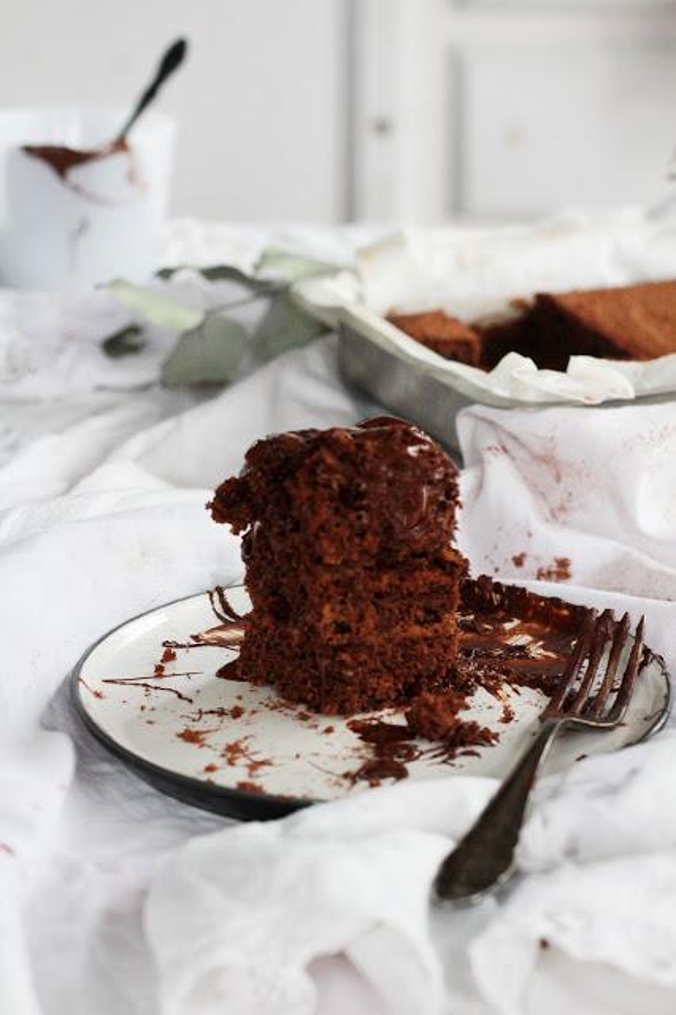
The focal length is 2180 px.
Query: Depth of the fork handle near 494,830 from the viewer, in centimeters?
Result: ~66.7cm
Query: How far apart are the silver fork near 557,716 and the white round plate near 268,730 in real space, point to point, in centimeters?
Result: ~10.1cm
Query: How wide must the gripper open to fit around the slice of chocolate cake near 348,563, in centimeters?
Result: ~7.6cm
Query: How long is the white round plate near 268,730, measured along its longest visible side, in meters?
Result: ~0.198m
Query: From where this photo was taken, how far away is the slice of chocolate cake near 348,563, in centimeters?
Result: ~77.9cm
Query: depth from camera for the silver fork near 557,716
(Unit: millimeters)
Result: ~728mm
